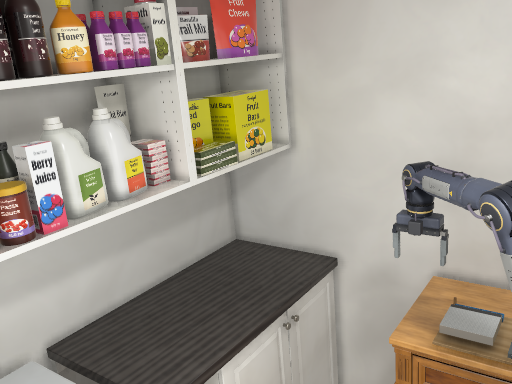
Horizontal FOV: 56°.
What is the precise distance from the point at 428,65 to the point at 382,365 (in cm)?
130.2

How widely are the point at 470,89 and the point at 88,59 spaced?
4.011 feet

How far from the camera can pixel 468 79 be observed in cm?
163.7

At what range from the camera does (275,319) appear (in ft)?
5.756

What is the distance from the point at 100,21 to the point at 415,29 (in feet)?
3.455

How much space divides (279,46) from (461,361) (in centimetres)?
133.4

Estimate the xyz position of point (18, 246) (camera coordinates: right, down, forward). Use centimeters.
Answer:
(-56.5, 13.0, 115.3)

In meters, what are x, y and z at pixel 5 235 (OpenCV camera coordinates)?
(-0.595, 0.103, 1.153)

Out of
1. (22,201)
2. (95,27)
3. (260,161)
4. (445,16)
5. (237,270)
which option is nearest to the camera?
(22,201)

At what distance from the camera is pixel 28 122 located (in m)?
1.501

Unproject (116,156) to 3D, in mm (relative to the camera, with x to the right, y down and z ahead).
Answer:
(-408, -104, 1417)

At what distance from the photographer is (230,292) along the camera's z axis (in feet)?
6.277

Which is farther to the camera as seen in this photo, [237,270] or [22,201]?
[237,270]

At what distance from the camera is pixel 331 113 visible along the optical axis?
1.965 metres

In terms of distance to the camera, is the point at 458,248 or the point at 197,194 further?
the point at 197,194

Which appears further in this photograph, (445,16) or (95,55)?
(445,16)

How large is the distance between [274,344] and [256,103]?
0.922 m

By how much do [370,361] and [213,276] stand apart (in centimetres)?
81.9

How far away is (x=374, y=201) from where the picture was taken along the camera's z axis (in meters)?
1.963

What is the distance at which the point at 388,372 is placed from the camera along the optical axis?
2.154 metres

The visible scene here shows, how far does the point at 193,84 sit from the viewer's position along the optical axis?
208.1 centimetres

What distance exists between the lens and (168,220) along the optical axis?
6.765ft

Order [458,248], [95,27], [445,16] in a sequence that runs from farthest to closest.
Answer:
[458,248] > [445,16] > [95,27]
